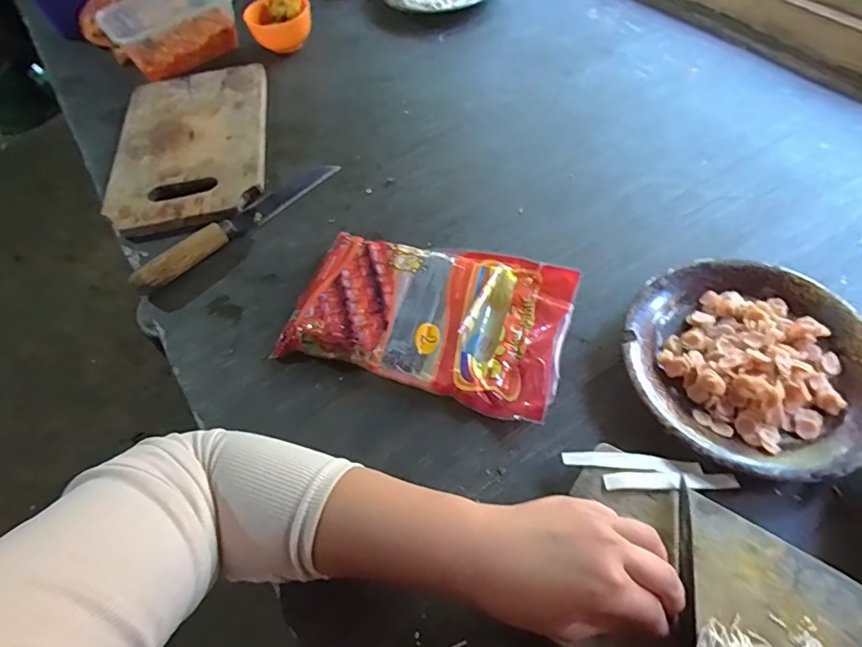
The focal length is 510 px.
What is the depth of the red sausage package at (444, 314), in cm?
44.6
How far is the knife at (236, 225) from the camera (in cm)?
53.5
